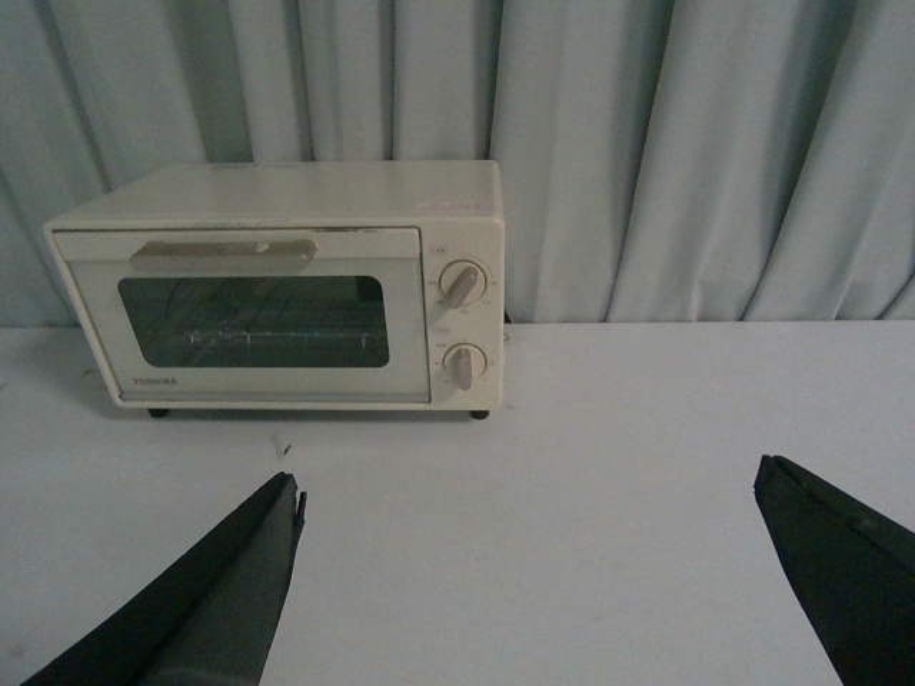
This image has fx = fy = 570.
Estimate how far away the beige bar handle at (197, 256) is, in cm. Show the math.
Physical size ≈ 12.5 cm
Edge pixels: (132, 256), (312, 256)
Apparent size = 312 - 132 = 180 px
Distance = focal length × physical size / apparent size = 570 × 12.5 / 180 = 39.6 cm
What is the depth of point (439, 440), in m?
0.510
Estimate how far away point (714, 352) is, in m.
0.646
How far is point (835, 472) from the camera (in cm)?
47.2
